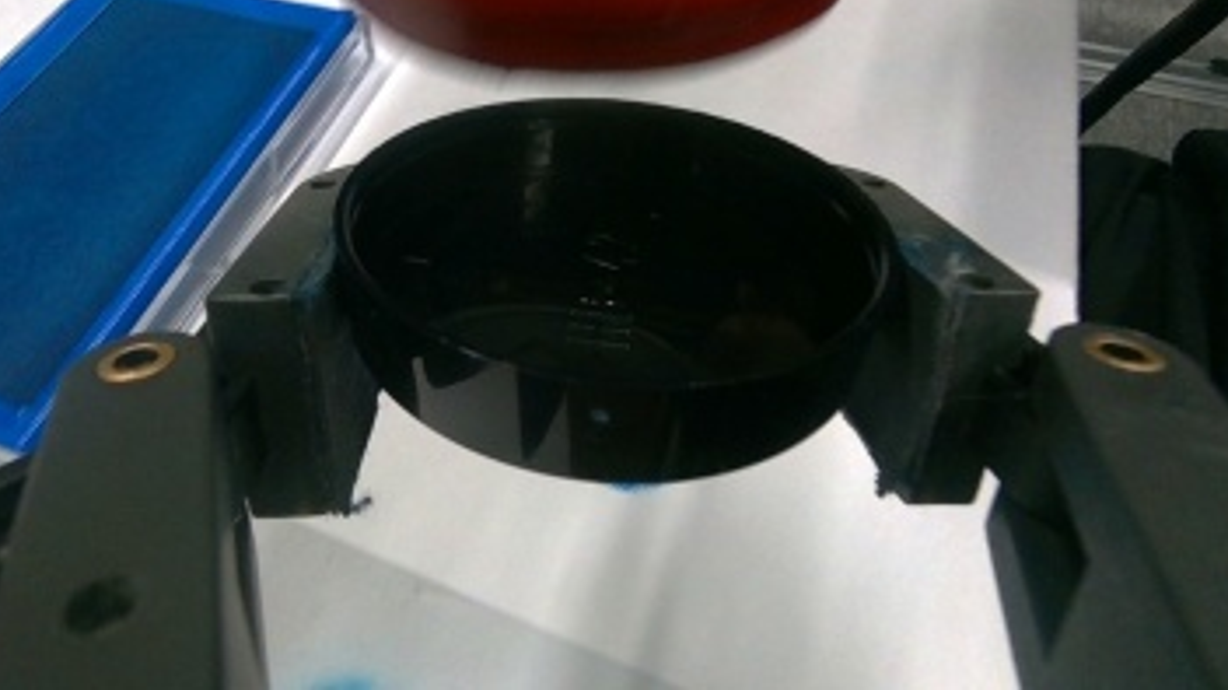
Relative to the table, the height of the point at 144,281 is 1.5 cm.
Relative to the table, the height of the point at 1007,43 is 0.0 cm.
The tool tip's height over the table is 6.1 cm.
